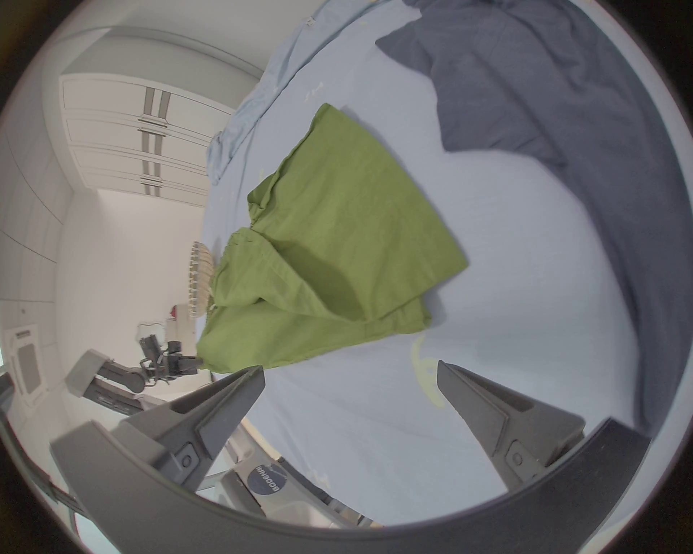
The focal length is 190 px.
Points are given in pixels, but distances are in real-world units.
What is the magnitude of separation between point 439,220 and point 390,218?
38 mm

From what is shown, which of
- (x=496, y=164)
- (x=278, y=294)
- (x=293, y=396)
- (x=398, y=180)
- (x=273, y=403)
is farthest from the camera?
(x=273, y=403)

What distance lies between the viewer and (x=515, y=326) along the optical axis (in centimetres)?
8.5

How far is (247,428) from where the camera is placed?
0.350m

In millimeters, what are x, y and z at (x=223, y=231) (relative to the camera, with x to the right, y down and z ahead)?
(-402, -151, 540)

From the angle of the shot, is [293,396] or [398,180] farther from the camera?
[293,396]

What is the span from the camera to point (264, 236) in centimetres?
26.4

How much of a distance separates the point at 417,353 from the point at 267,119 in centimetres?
63.9

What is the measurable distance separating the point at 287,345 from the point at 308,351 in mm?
33

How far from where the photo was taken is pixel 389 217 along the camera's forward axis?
141 mm

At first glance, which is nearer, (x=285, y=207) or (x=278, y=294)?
(x=278, y=294)

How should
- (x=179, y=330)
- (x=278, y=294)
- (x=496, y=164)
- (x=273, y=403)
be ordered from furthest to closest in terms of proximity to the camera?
1. (x=179, y=330)
2. (x=273, y=403)
3. (x=278, y=294)
4. (x=496, y=164)

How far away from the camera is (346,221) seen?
0.559 feet

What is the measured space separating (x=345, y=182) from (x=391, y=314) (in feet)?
0.431

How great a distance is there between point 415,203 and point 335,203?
0.273 feet

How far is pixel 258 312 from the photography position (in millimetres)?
234

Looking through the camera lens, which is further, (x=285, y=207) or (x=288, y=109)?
(x=288, y=109)

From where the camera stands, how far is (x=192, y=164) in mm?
1193

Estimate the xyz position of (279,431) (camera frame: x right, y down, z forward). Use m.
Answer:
(-0.111, 0.258, 0.248)

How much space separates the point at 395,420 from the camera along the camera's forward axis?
0.128 meters

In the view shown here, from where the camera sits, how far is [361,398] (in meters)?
0.153

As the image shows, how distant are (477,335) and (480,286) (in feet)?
0.100

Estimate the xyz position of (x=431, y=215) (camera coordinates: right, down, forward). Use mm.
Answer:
(61, -44, 121)
